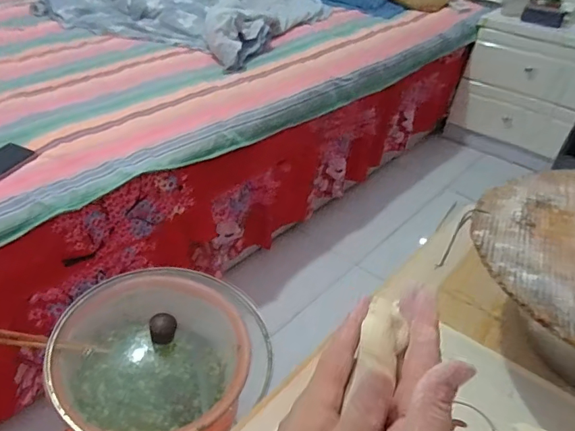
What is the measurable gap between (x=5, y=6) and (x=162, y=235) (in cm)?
118.6

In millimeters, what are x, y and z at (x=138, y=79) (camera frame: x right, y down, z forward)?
(-402, -359, 1234)

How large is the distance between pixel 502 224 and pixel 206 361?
0.462 m

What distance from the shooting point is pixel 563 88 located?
185.3cm

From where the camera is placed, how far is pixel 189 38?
1475mm

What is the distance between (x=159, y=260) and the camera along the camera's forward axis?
41.93 inches

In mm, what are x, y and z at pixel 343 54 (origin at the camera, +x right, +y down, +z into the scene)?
(163, -497, 1530)

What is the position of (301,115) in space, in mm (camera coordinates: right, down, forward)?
(27, -262, 1271)

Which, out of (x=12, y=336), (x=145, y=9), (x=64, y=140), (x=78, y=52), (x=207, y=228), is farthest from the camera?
(x=145, y=9)

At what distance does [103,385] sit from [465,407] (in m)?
0.484

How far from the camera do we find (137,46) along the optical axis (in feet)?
4.594

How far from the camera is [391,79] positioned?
1.626 m

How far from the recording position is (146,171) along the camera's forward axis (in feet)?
3.099

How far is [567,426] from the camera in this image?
0.506 meters

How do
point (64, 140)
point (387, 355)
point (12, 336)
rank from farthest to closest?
point (64, 140)
point (12, 336)
point (387, 355)

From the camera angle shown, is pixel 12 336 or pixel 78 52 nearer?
pixel 12 336

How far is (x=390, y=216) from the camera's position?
1.682m

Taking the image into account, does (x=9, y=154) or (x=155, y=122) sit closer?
(x=9, y=154)

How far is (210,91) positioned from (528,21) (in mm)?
1360

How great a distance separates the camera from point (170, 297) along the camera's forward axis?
0.794 metres

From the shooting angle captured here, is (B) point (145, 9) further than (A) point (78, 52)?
Yes

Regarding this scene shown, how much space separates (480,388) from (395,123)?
138.0 cm

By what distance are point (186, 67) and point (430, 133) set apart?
4.224 feet
